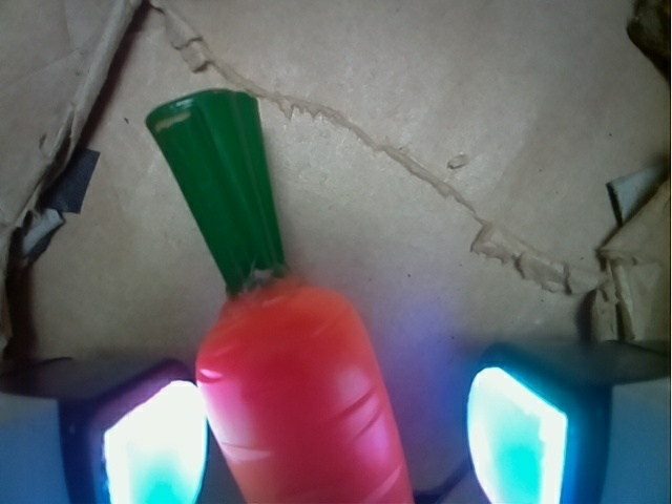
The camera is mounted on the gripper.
Range to the glossy orange plastic toy carrot seen at (x=299, y=394)?
Options: 31 millimetres | 88 millimetres | 52 millimetres
Answer:
52 millimetres
Depth to the surface at (x=240, y=75), please.
Options: 65 millimetres | 46 millimetres
Answer:
65 millimetres
At what distance from the camera does the surface at (x=551, y=38) appear?
Options: 133 millimetres | 63 millimetres
Answer:
63 millimetres
At what distance from the camera does the surface at (x=646, y=284) appear?
Options: 99 millimetres | 64 millimetres
Answer:
64 millimetres
Depth of the surface at (x=466, y=452) from the viewer?
Options: 71 millimetres | 199 millimetres | 119 millimetres
Answer:
71 millimetres
Estimate the distance from the camera to the surface at (x=628, y=77).
Options: 41 millimetres | 63 millimetres | 27 millimetres
Answer:
63 millimetres
What distance separates the surface at (x=470, y=80) from the camera?
Options: 30 millimetres | 140 millimetres | 65 millimetres | 304 millimetres
Answer:
65 millimetres
